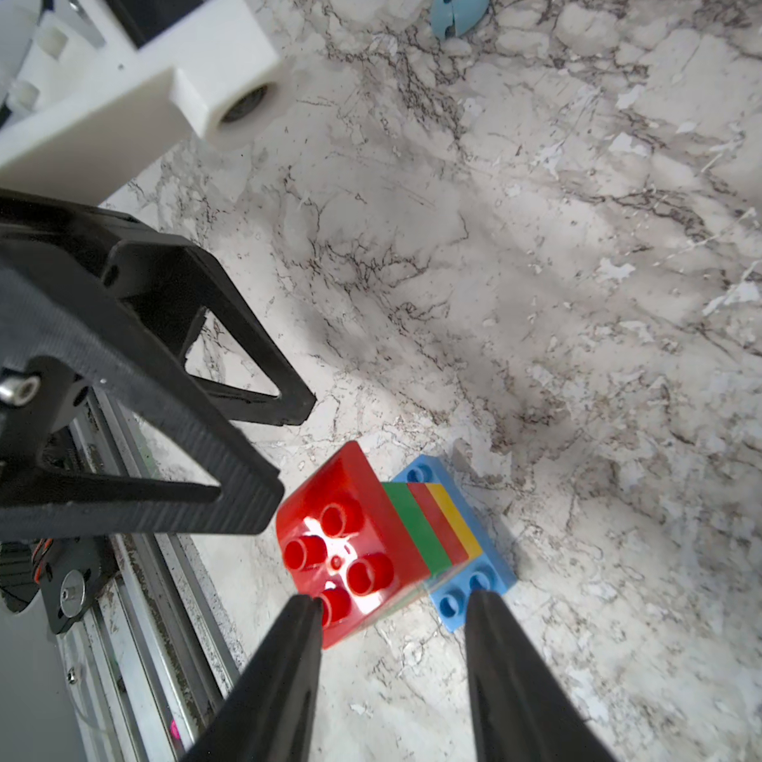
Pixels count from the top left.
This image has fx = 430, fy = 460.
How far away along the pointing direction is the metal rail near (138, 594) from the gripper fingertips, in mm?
137

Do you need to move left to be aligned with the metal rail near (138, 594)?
Yes.

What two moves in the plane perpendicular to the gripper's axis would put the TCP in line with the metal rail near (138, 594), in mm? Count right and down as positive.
-170, 168

